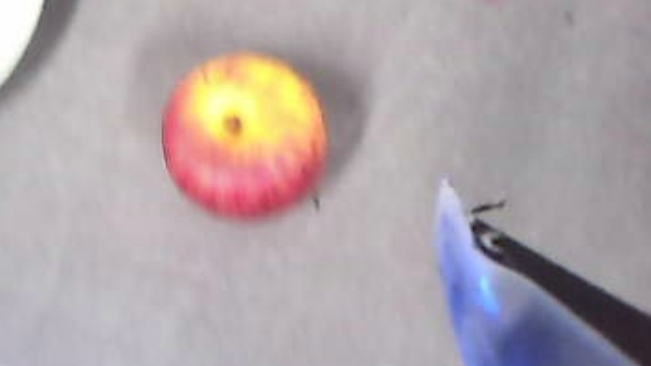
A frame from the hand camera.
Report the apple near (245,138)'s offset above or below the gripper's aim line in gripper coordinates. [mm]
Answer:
Down by 78 mm
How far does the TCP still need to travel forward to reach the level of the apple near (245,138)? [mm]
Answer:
190 mm
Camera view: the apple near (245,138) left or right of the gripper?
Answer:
Right
